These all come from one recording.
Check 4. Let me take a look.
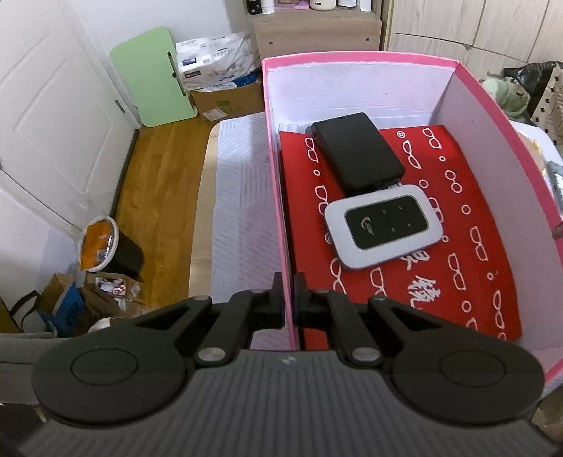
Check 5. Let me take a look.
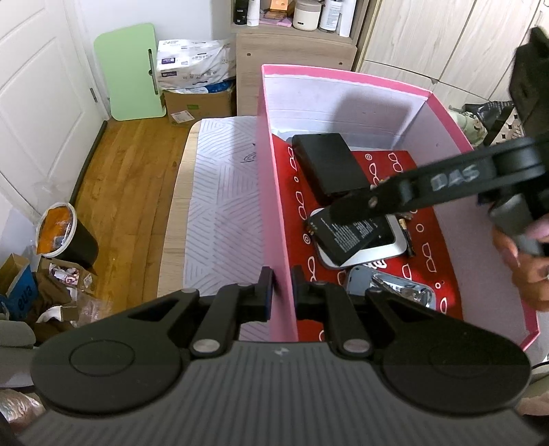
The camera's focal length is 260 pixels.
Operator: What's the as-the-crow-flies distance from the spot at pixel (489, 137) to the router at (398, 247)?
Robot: ~86.1 centimeters
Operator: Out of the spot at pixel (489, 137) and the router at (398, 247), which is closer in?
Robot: the router at (398, 247)
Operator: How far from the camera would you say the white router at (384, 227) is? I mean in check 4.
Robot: I'd say 20.6 centimeters.
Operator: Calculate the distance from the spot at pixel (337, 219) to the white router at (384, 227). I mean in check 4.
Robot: Approximately 3.9 centimeters.
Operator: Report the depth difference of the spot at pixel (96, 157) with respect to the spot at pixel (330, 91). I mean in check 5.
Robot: It's 82.8 centimeters deeper.
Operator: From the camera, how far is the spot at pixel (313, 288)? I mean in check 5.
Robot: Looks like 9.8 centimeters.
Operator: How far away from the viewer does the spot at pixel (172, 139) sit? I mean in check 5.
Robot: I'd say 117.5 centimeters.
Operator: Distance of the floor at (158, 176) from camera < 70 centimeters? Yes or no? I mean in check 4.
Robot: no
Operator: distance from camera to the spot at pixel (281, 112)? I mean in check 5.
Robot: It's about 26.4 centimeters away.
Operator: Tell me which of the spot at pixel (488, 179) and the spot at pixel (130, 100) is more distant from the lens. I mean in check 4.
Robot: Looks like the spot at pixel (130, 100).
